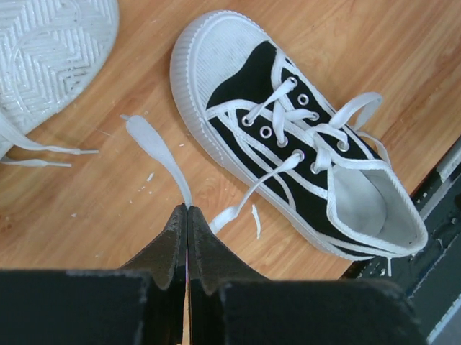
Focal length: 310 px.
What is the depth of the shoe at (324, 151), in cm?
22.4
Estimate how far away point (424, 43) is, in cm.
30.7
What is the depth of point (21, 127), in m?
0.199
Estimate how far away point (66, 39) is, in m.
0.202
